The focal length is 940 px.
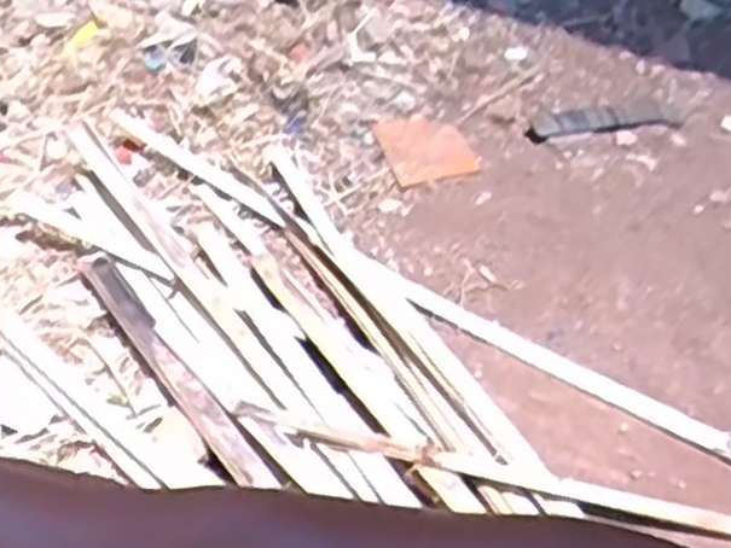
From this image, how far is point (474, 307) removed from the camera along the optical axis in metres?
1.16

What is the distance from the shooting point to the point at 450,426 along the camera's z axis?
3.294 feet

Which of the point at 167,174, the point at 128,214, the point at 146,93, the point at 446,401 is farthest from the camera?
the point at 146,93

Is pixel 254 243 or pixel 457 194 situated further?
pixel 457 194

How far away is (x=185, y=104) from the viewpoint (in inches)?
56.24

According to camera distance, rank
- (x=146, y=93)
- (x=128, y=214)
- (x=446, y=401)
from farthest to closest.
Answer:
(x=146, y=93) → (x=128, y=214) → (x=446, y=401)

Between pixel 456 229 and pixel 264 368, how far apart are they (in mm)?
406

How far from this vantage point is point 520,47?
1.69m

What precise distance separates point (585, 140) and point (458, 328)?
0.44m

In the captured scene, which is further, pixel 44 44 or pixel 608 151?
pixel 44 44

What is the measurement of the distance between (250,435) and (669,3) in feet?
4.87

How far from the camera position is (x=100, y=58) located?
5.112ft

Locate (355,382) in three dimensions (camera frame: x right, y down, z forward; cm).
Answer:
(-1.1, 11.9, 104.1)

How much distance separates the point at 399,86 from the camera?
60.91 inches

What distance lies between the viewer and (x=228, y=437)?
956 millimetres

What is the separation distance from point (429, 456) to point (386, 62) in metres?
0.85

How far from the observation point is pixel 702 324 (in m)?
1.15

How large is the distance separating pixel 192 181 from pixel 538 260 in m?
0.48

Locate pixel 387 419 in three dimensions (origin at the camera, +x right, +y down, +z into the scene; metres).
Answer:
(0.023, 0.156, 1.010)

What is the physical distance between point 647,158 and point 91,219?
788 millimetres

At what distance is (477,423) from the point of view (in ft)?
3.29

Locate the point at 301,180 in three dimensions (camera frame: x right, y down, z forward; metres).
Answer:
(-0.087, -0.127, 1.281)
